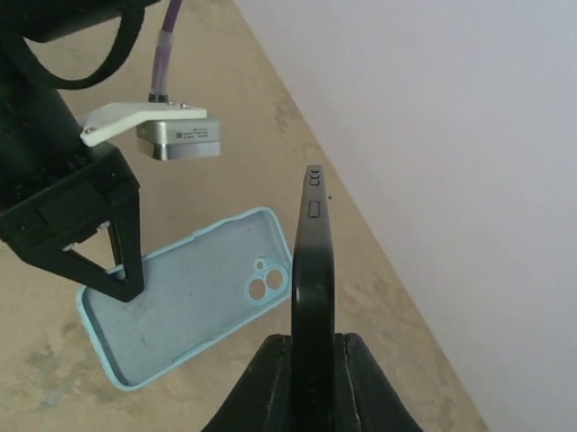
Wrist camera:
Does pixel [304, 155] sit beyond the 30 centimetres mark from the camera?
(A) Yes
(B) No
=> A
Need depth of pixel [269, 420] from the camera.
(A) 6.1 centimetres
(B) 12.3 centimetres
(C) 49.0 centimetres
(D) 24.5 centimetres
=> A
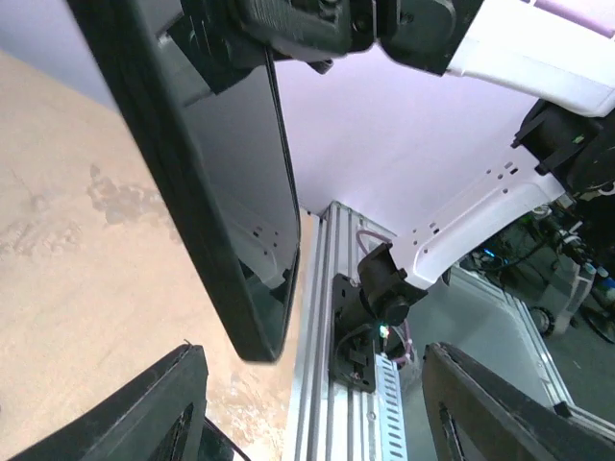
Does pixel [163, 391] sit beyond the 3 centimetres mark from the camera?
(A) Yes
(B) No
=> A
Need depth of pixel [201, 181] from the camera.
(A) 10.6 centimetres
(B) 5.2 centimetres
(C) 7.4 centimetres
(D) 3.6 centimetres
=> C
